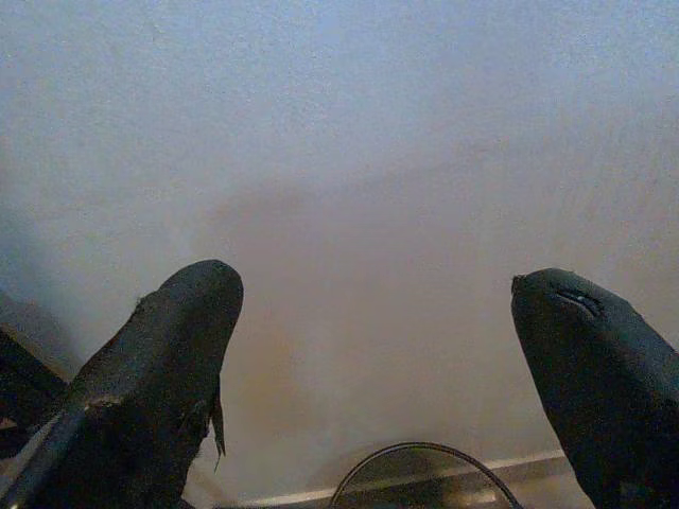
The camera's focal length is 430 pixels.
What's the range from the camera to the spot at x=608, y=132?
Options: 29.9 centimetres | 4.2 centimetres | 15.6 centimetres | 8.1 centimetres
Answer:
29.9 centimetres
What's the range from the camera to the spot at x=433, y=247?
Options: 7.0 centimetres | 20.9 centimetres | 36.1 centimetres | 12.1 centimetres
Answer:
36.1 centimetres
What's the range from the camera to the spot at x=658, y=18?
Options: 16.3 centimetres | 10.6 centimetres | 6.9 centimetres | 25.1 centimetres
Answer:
25.1 centimetres
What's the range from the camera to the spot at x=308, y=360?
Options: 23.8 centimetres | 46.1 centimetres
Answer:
46.1 centimetres
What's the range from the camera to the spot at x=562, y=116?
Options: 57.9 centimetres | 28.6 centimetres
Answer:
28.6 centimetres
